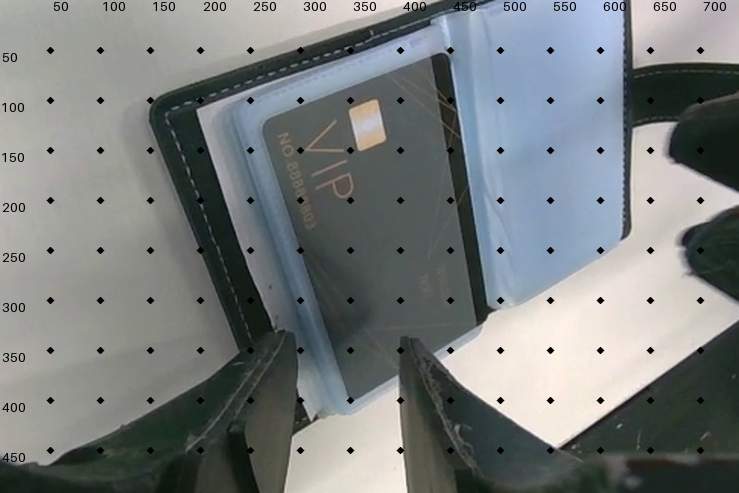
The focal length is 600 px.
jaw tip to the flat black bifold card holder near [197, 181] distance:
5.3 cm.
